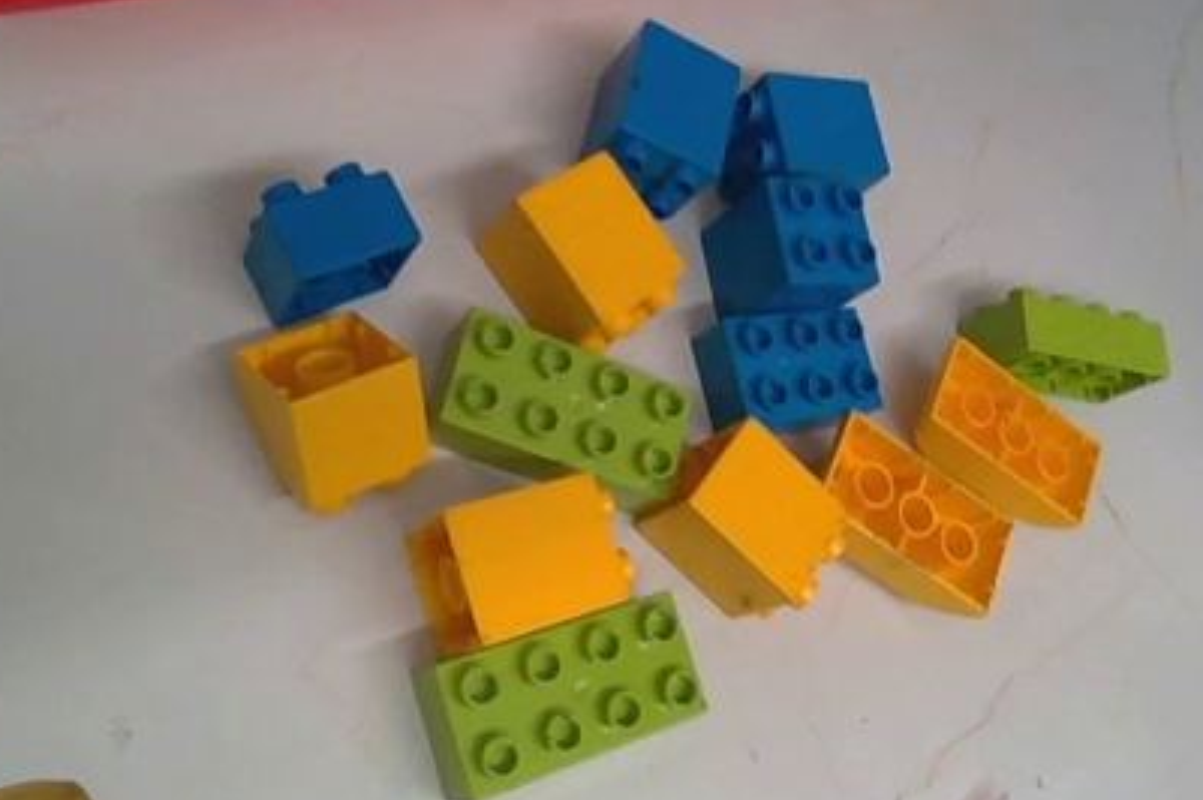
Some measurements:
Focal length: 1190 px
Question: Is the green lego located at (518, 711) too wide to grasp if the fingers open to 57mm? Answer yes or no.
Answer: no

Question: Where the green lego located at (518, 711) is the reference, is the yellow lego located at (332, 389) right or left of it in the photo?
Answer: left

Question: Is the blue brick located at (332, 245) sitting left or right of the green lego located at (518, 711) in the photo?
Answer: left

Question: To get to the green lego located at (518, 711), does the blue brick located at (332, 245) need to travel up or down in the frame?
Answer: down

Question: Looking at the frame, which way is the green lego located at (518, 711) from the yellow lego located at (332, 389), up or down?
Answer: down

